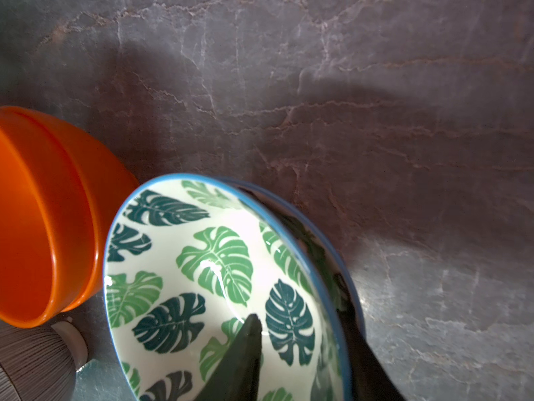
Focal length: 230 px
In this image, is the leaf-patterned bowl at (x=205, y=260) less than 30mm from the tips of the fingers? Return a boolean.
false
